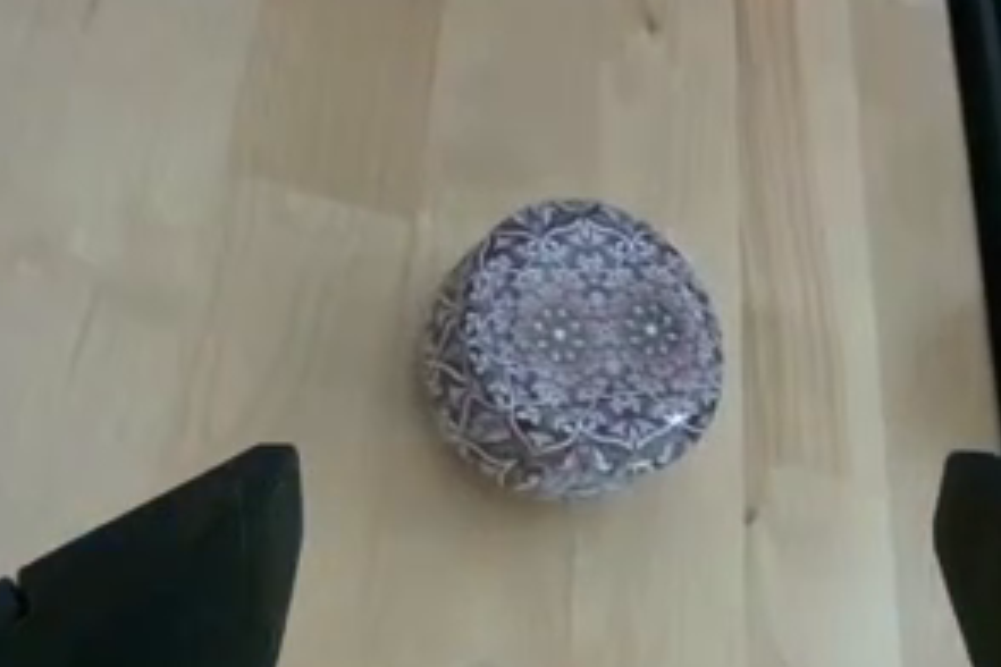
What would you say the width of the speckled purple puck is?
A) 0.6 inches
B) 2.6 inches
C) 1.6 inches
D) 0.9 inches
Answer: B
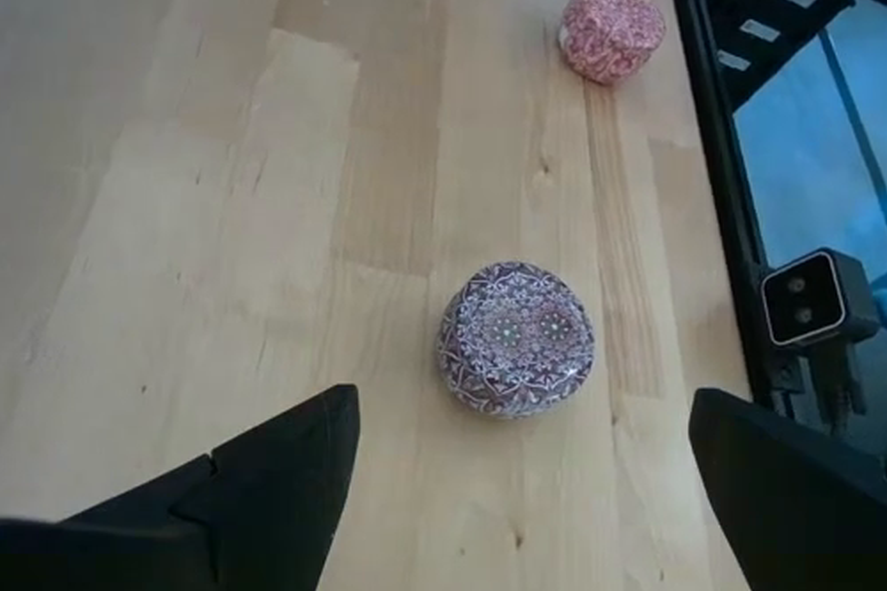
What would you say the width of the speckled pink puck is?
A) 5.2 inches
B) 2.6 inches
Answer: B
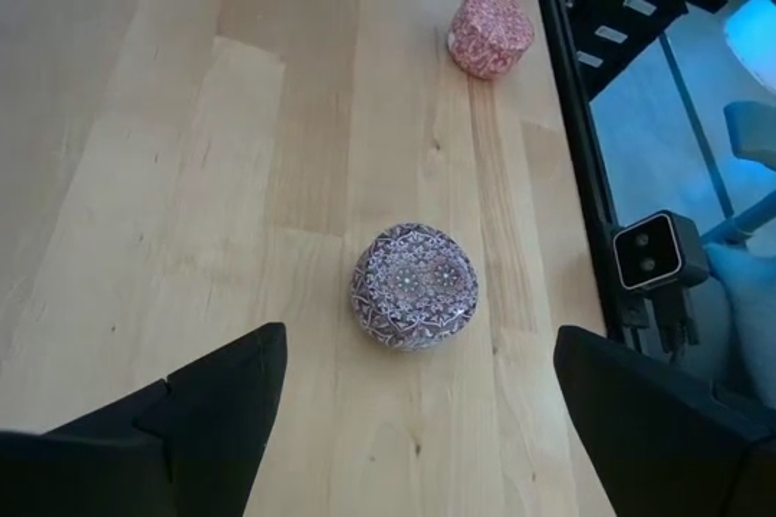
What would you say the width of the pink-purple patterned puck is?
A) 2.6 inches
B) 1.5 inches
Answer: A
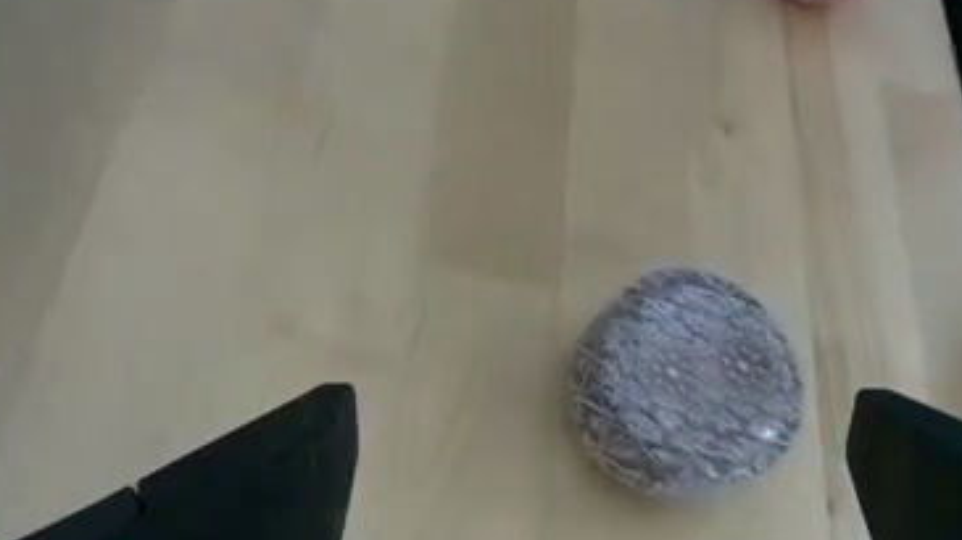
What would you say the width of the grey speckled puck is?
A) 5.6 inches
B) 2.6 inches
C) 0.6 inches
D) 1.2 inches
Answer: B
